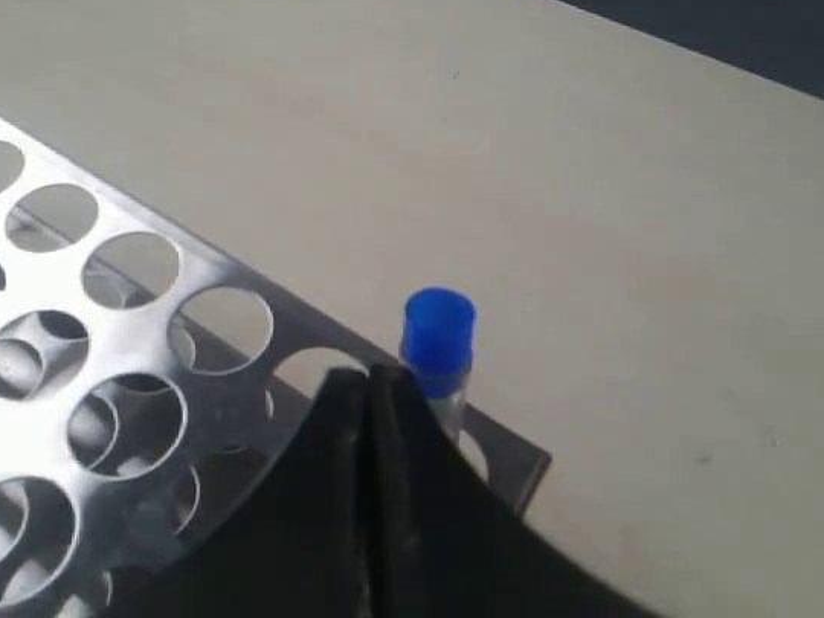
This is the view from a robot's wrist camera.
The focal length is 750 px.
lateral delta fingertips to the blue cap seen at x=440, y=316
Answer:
Maybe 11 mm to the right.
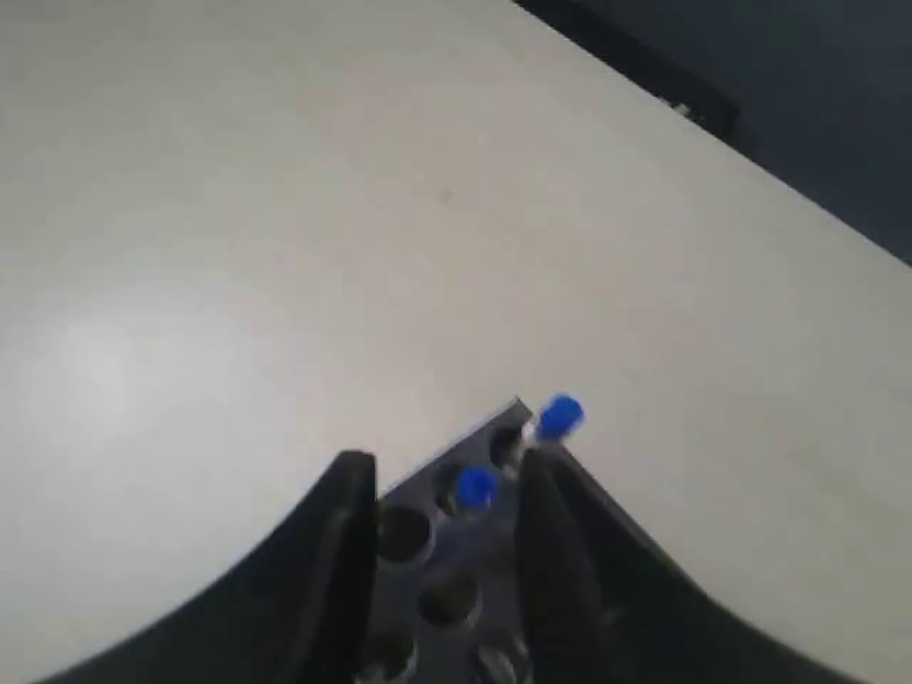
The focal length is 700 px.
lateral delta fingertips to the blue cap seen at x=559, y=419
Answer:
Maybe 37 mm to the right.
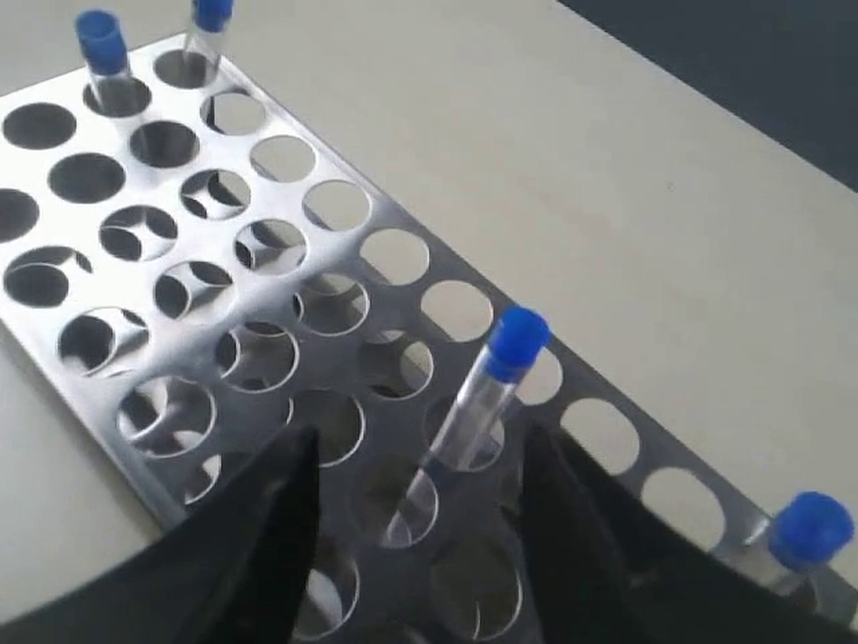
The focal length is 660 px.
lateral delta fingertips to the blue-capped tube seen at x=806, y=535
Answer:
Maybe 78 mm to the right.
